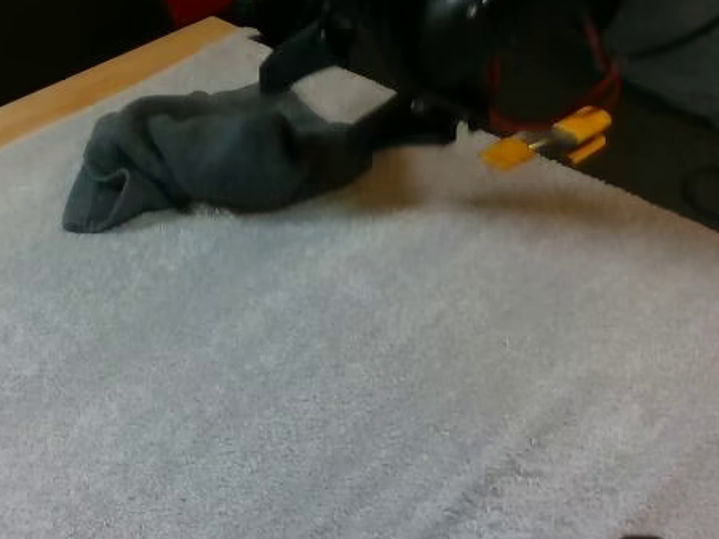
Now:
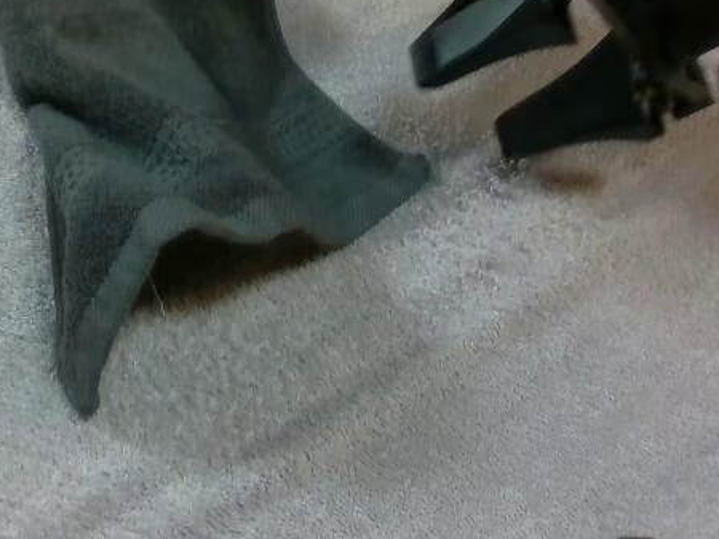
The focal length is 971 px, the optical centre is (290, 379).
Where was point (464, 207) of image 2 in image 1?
[499, 492]
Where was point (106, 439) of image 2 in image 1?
out of view
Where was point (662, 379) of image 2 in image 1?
out of view
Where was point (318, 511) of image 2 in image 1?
out of view
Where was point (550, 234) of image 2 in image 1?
[587, 503]
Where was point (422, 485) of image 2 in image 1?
out of view
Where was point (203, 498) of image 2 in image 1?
out of view
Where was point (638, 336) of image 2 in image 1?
out of view
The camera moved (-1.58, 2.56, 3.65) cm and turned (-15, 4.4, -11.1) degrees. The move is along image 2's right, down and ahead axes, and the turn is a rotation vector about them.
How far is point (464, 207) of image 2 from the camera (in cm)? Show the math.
Match in image 1: (499, 492)
Lens distortion: small
With the camera's turn undone = (499, 492) rotated by (15, -4.4, 11.1) degrees = (421, 269)
Shift in y = 269 - 207 = 62 px
Pixels from centre = 269 - 379 = -110 px
Depth = (focal length × move down - pixels from centre × move ahead) / shift = (971 × 2.56 - (-110) × 3.65) / 62 = (2485.76 - (-401.5)) / 62 = 2887.26 / 62 = 46.6 cm
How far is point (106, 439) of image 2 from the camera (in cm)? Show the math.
Match in image 1: out of view, so can't triangulate
Depth ≈ 37.7 cm
